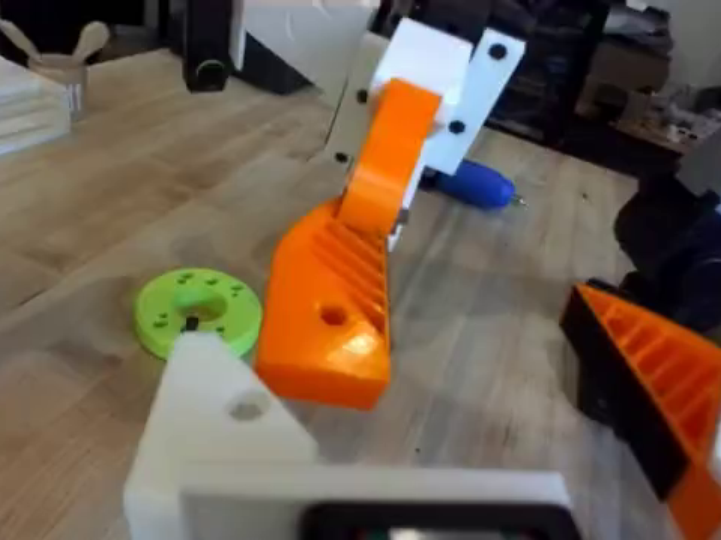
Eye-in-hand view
Query: Find the real distance, not the image one, between the spot at (53, 471) and the spot at (503, 38).
Result: approx. 12.1 inches
Query: Depth ordering question: the spot at (72, 456) in front of the spot at (434, 287) relative to the camera? Return a boolean.
Result: true
Query: What distance separates the spot at (503, 38) from the camera?
Result: approx. 9.3 inches
